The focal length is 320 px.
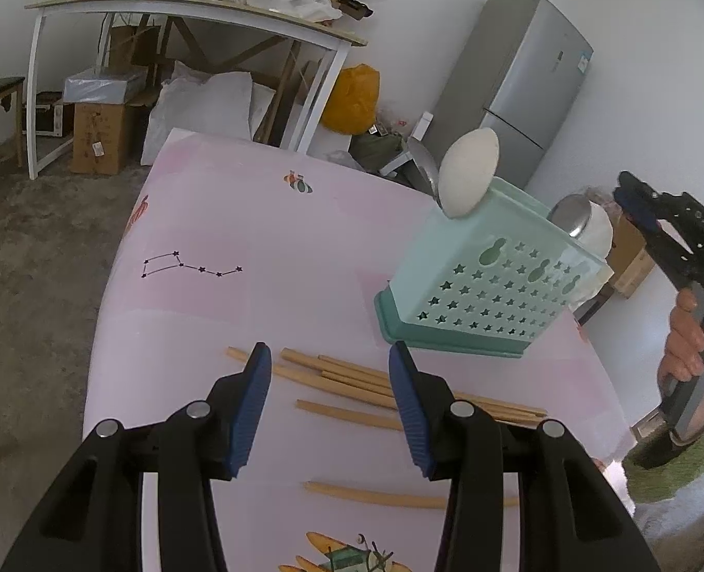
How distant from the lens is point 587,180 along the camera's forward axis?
146.9 centimetres

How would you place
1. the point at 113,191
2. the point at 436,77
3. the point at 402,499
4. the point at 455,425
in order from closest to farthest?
the point at 455,425, the point at 402,499, the point at 113,191, the point at 436,77

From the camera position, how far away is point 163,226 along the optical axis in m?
0.24

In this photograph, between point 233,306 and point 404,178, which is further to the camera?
point 404,178

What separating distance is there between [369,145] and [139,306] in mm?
1813

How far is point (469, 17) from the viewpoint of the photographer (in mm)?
1515

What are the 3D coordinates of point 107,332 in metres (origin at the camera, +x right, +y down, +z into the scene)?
(-0.156, 0.032, 0.159)

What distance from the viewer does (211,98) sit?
1084mm

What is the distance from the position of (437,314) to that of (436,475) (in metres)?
0.19

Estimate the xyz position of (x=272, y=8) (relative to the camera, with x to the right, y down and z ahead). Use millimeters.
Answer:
(-211, -789, 622)

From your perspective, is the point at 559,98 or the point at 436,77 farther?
the point at 436,77

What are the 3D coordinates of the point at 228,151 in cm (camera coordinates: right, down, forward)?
(-17.0, -18.7, 39.1)

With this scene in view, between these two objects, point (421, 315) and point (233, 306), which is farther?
point (421, 315)

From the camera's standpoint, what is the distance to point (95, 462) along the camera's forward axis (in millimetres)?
48

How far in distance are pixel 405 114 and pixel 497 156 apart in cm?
216.8

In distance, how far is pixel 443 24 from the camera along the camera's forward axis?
5.111 feet

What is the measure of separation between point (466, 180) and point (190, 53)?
191.1cm

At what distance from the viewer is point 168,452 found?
0.190ft

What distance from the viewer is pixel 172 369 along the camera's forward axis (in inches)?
6.29

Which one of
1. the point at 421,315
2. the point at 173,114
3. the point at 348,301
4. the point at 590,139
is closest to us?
the point at 421,315

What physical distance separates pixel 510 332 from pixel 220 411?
0.932 feet

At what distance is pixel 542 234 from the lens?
19.8 cm

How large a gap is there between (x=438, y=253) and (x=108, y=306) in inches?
9.25
